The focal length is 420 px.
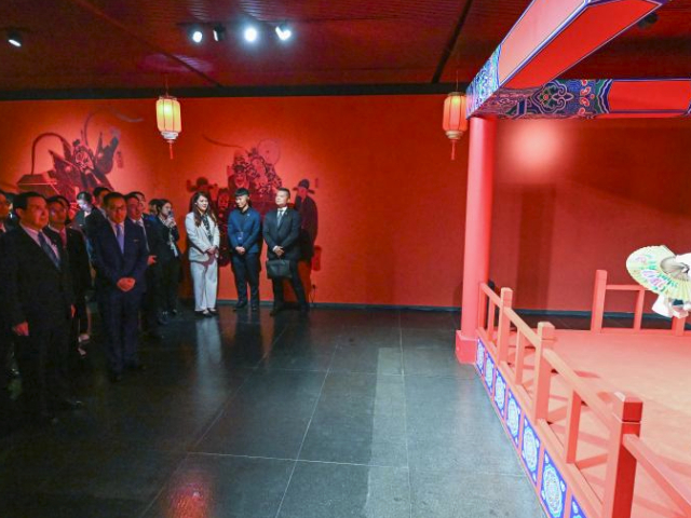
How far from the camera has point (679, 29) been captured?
139 inches

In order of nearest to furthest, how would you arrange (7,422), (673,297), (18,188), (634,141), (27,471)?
(673,297) < (27,471) < (7,422) < (634,141) < (18,188)

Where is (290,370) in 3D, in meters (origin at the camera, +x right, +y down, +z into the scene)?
(-0.49, 1.00, 3.78)

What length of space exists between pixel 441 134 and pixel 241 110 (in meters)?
2.63

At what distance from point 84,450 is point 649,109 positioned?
469 centimetres

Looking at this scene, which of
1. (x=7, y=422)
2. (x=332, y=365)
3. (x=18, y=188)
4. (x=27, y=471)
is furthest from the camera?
(x=18, y=188)

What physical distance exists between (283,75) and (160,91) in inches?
73.6

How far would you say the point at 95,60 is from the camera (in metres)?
4.69

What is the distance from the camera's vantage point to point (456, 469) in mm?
2402

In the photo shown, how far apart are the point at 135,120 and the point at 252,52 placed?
241 centimetres

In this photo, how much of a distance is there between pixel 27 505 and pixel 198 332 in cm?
268

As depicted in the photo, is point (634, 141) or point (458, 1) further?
point (634, 141)

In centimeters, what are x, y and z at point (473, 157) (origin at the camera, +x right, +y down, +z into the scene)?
(114, -91, 375)

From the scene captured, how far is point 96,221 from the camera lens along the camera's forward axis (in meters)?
3.37

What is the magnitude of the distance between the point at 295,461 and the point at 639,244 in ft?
16.6

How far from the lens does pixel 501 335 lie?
3.00 m

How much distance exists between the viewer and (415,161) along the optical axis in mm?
5445

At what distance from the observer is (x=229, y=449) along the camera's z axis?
2623 millimetres

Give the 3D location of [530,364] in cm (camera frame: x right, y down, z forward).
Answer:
(156, 89, 352)

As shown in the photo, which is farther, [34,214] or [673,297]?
[34,214]

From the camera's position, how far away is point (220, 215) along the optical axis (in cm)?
584

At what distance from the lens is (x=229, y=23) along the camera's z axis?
370 cm

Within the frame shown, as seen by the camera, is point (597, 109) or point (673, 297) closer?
point (673, 297)
